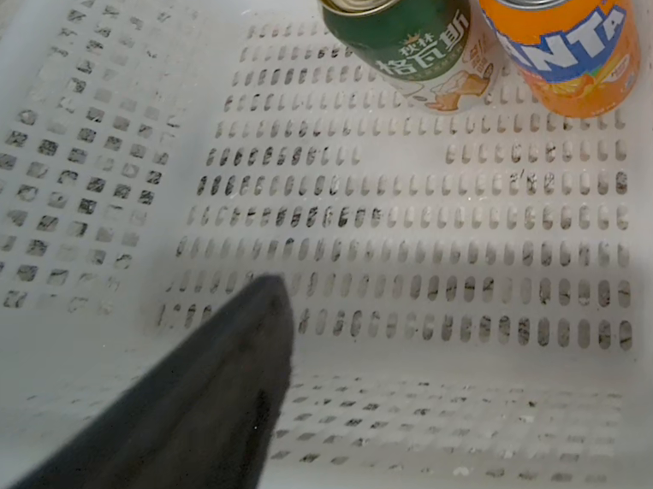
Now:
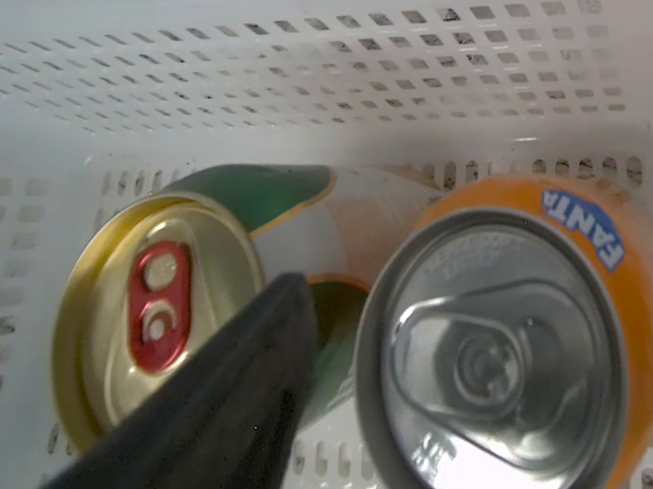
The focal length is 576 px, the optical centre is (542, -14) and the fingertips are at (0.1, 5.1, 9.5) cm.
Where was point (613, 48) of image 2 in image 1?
out of view
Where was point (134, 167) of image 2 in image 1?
[273, 22]
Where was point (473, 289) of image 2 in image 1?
out of view
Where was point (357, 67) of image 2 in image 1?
out of view
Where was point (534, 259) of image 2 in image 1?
out of view
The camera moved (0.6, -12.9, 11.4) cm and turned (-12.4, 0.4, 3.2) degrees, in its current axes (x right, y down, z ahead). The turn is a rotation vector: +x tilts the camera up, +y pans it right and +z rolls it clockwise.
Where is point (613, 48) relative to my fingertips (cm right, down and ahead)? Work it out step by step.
Same point in image 1: out of view, so can't triangulate
Estimated depth: about 17.4 cm
Right of the camera: about 2.1 cm
Down from the camera: about 1.7 cm
Offset = (right, down, depth) - fingertips = (2.1, 1.7, 17.4) - (0.1, 5.1, 9.5) = (2.0, -3.4, 7.9) cm
Between the fingers? no
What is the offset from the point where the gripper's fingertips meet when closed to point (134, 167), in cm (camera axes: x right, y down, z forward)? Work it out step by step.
Same point in image 1: (273, 22)
Lens distortion: small
Corrected for the turn = (273, 22) rotated by (12.4, -0.4, -3.2) degrees = (265, -88)
Parallax in y = -88 - 167 = -255 px
Pixels from centre = -88 - (-14) = -74 px
Depth = (focal length * move down - pixels from centre * move ahead) / parallax = (576 * (-12.9) - (-74) * 11.4) / (-255) = (-7430.4 - (-843.6)) / (-255) = -6586.8 / (-255) = 25.8 cm
Right of the camera: about -18.4 cm
Down from the camera: about 7.6 cm
Offset = (right, down, depth) - fingertips = (-18.4, 7.6, 25.8) - (0.1, 5.1, 9.5) = (-18.5, 2.5, 16.3) cm
Between the fingers? no
